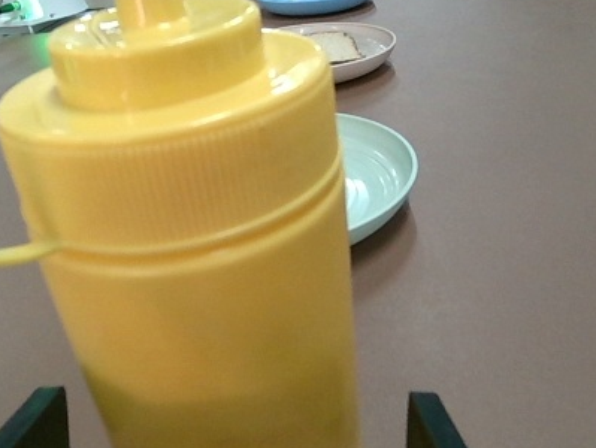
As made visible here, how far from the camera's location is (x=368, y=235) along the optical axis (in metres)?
0.322

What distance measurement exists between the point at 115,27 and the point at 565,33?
2.278 feet

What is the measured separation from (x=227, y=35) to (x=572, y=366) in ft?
0.729

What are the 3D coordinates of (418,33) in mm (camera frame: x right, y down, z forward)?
(154, -244, 732)

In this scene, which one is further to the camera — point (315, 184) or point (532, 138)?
point (532, 138)

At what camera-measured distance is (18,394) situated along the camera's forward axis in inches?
10.32

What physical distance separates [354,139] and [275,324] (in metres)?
0.339

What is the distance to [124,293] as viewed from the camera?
9.3 cm

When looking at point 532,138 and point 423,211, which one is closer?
point 423,211

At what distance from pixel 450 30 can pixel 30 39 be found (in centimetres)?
67.8

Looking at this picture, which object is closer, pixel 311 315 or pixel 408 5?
pixel 311 315

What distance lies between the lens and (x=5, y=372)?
0.275 meters

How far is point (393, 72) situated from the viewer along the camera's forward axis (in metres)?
0.606

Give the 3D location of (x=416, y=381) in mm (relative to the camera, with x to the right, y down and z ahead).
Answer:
(50, 67, 250)

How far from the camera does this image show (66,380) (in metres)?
0.268

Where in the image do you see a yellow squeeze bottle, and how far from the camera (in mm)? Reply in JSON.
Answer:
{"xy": [203, 282], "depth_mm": 92}

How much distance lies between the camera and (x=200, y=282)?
0.092m

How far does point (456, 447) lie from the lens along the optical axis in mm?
123
